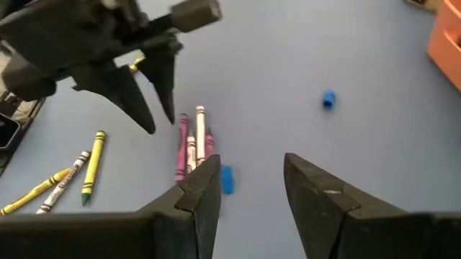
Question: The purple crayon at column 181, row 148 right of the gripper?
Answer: Nope

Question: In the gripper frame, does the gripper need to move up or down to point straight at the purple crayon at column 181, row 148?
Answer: Down

